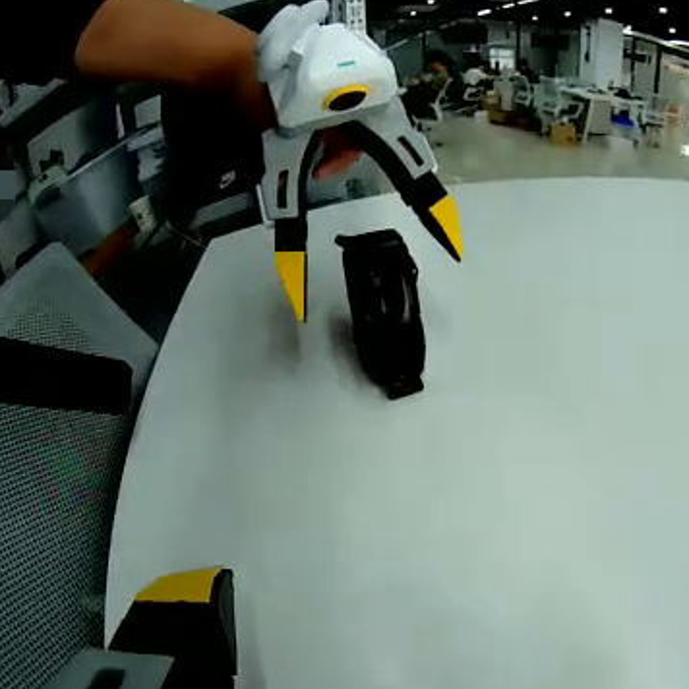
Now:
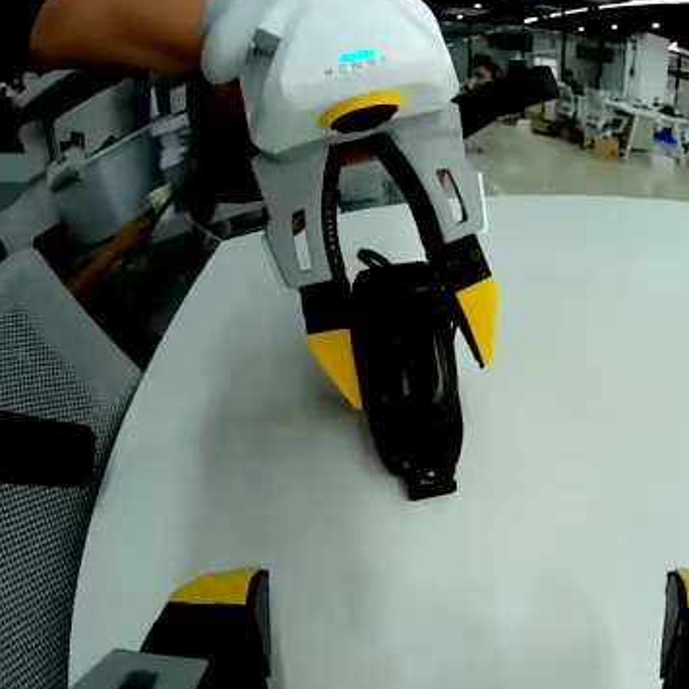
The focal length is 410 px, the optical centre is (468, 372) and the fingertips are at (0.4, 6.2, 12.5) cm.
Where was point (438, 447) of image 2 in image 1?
[409, 361]
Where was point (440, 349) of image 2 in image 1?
[407, 285]
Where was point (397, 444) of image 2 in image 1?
[377, 363]
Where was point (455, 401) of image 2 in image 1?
[419, 324]
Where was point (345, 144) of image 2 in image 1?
[326, 129]
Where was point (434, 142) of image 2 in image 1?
[395, 122]
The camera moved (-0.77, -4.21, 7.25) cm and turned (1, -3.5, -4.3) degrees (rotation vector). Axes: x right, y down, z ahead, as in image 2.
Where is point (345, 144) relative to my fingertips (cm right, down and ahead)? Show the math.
In image 1: (326, 129)
Lens distortion: too large to triangulate
Depth ≈ 15.3 cm
Right of the camera ≈ -5.4 cm
Down from the camera ≈ -10.0 cm
Offset = (right, down, depth) - fingertips = (-5.4, -10.0, 15.3) - (0.4, 6.2, 12.5) = (-5.8, -16.2, 2.8) cm
Would the fingertips close on that exact spot? no
